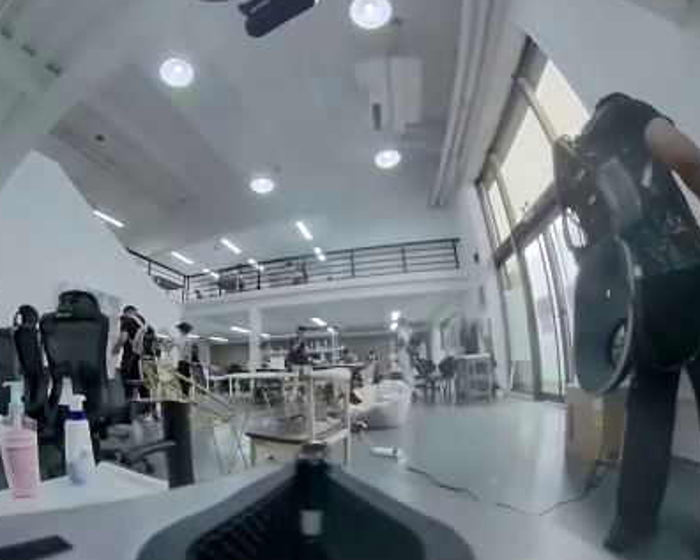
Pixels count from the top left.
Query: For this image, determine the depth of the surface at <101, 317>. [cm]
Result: 106.4 centimeters
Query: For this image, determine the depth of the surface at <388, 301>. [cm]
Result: 611.9 centimeters
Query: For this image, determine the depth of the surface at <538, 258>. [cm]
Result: 353.9 centimeters
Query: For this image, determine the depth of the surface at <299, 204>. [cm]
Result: 727.3 centimeters
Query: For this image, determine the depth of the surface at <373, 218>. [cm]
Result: 705.1 centimeters
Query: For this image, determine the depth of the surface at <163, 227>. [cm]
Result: 710.8 centimeters
